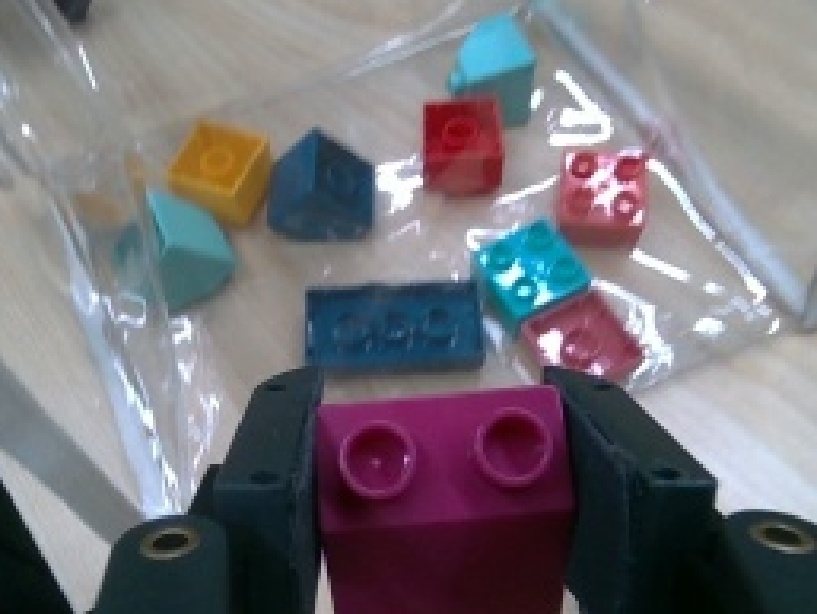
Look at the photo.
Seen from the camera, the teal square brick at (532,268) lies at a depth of 24.6 cm.
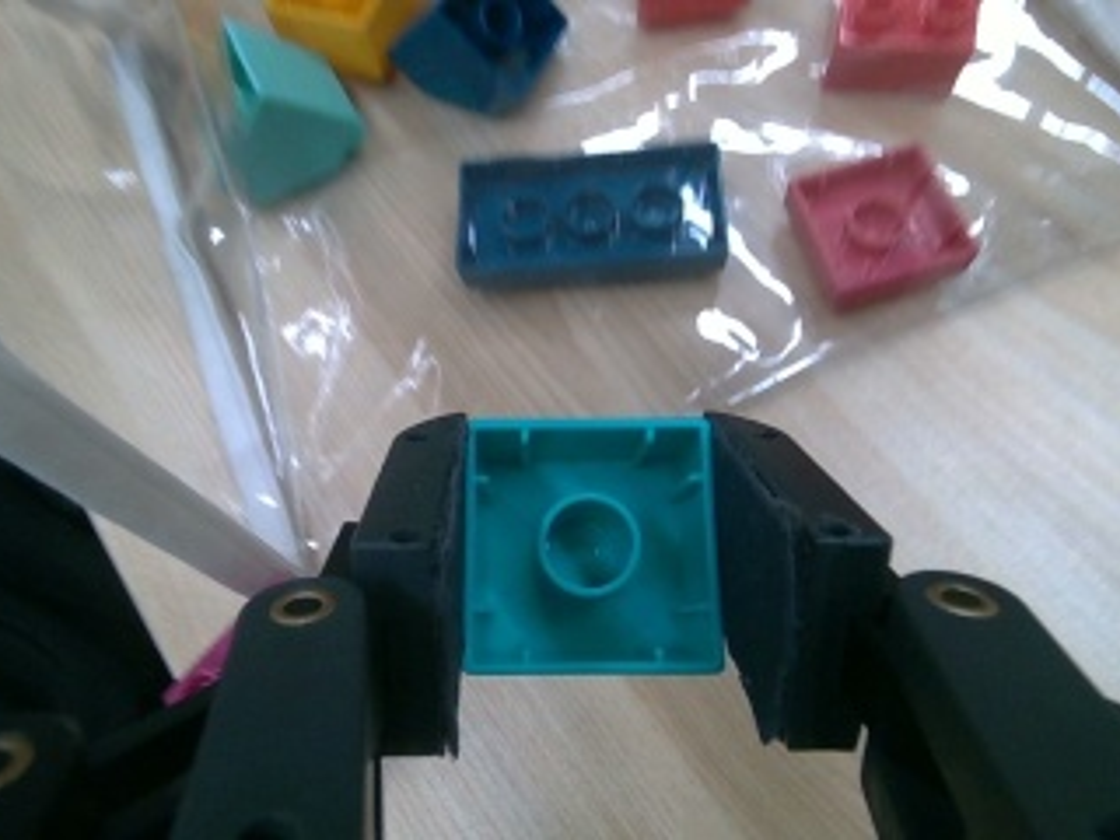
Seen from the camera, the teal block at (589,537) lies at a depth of 9.6 cm.
